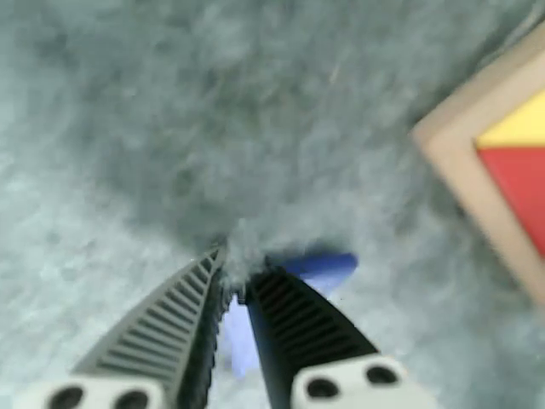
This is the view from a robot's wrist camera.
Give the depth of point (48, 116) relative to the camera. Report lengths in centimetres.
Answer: 8.5 centimetres.
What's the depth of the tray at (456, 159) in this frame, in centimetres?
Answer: 10.2 centimetres.
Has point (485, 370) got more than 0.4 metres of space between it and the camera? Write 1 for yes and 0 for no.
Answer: 0
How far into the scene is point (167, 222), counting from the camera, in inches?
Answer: 4.2 inches.
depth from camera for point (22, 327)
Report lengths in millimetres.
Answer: 121 millimetres.
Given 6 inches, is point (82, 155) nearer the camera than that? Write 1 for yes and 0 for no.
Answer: 1
